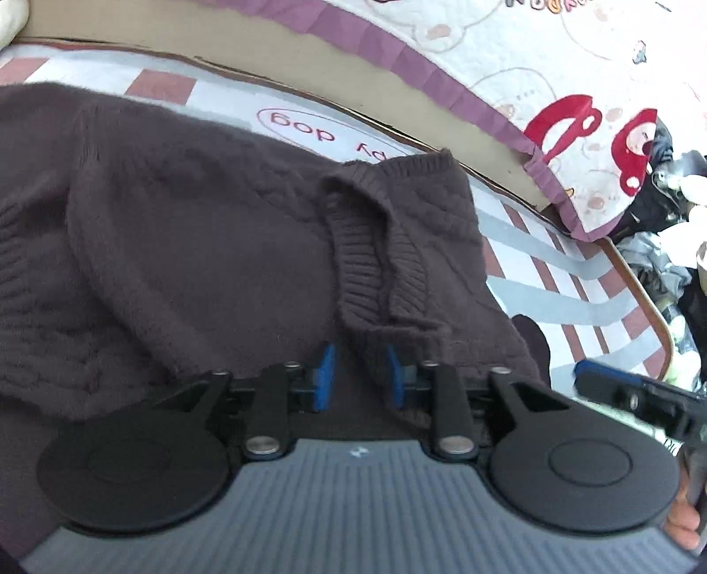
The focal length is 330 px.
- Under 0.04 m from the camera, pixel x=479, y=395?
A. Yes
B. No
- B. No
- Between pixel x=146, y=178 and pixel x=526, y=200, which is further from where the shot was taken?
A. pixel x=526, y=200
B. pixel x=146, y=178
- A. pixel x=526, y=200
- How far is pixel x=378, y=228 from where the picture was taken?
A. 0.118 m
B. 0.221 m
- B. 0.221 m
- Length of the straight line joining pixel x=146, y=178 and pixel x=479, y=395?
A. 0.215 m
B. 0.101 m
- A. 0.215 m
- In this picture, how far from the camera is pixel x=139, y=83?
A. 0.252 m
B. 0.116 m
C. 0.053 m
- A. 0.252 m
